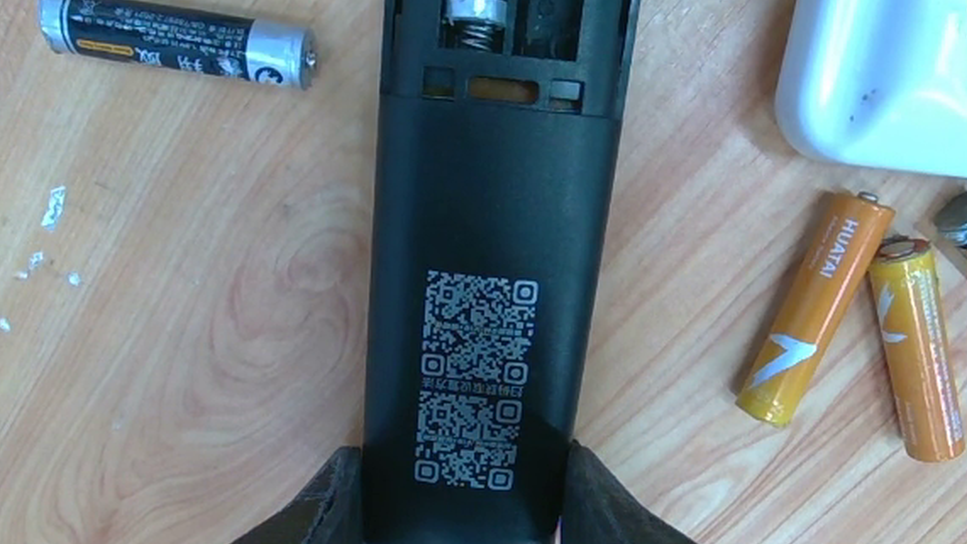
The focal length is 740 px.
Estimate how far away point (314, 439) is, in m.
0.151
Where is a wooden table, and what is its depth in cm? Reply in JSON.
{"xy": [166, 383], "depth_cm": 14.7}
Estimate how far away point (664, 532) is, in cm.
10.2
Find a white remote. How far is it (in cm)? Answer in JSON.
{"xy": [962, 61], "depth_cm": 10.2}
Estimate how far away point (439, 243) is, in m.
0.117
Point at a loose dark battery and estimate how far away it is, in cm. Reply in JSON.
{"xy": [178, 38], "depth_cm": 11.5}
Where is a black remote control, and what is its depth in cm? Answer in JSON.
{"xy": [483, 282], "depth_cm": 11.9}
